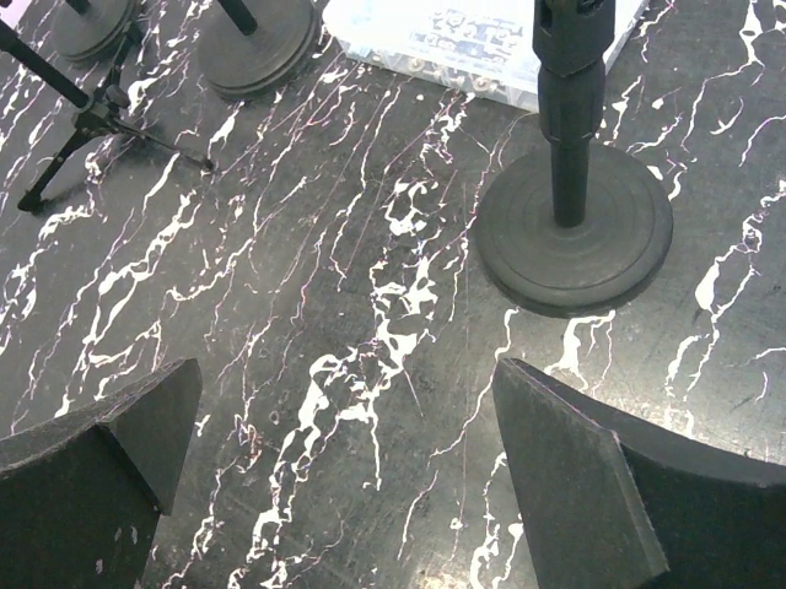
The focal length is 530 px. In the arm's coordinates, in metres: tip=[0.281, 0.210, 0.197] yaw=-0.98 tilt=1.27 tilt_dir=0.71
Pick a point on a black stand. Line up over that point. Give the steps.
Black stand: pixel (258, 42)
Spot straight below the gripper: (459, 439)
Offset right in the picture: about -0.134 m
Offset up in the picture: about 0.330 m
Picture right, in the arm's axes = (cos(yaw), sin(yaw)) = (cos(-0.98), sin(-0.98)) = (0.557, -0.830)
Picture up, in the arm's axes = (-sin(yaw), cos(yaw)) = (0.830, 0.557)
Move = offset right * picture right + offset up * picture up = -0.134 * (0.557, -0.830) + 0.330 * (0.830, 0.557) = (0.199, 0.295) m
New position = tip + move = (0.281, 0.210) + (0.199, 0.295) = (0.480, 0.505) m
Length of the move = sqrt(0.199^2 + 0.295^2) = 0.356 m
Lined up before moving (within 0.02 m)? 0.356 >= 0.02, so no
